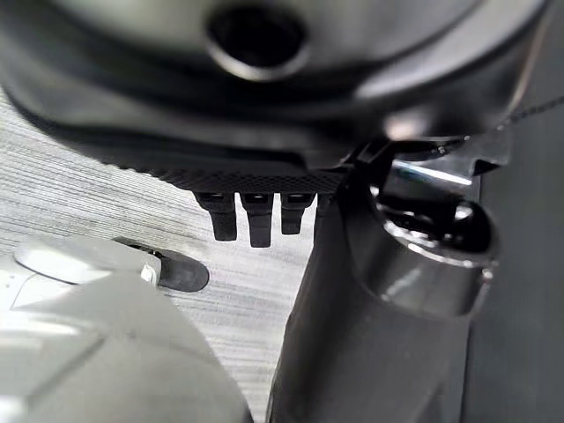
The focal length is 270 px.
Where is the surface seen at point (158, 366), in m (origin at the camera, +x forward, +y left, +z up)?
(0.136, 0.069, -0.073)

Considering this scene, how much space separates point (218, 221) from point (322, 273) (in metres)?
0.104

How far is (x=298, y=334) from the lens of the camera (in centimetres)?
7.8

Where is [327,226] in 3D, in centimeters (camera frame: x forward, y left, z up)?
(7.1, -0.9, -0.1)

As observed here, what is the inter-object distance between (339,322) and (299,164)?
4.0cm

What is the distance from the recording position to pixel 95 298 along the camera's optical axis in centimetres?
19.5

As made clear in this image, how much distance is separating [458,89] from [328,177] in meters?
0.038

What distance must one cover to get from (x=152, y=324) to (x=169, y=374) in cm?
7.1

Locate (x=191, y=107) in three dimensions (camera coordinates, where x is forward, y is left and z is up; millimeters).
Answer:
(51, 20, 22)

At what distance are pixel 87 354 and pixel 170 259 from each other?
0.400 metres

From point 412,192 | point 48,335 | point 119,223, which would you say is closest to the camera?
point 412,192

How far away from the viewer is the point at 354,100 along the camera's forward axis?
0.161ft

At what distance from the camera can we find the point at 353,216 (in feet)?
0.206

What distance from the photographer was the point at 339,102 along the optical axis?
0.163ft

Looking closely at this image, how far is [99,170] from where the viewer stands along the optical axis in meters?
0.502

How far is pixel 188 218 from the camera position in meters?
0.560

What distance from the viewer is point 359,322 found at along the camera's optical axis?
0.062 meters

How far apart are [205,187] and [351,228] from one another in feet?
0.174

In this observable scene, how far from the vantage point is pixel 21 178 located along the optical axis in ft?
1.502

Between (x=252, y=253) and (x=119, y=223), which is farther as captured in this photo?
(x=252, y=253)

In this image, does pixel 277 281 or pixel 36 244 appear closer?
pixel 36 244

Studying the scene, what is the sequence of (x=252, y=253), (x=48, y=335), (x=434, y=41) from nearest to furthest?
(x=434, y=41)
(x=48, y=335)
(x=252, y=253)
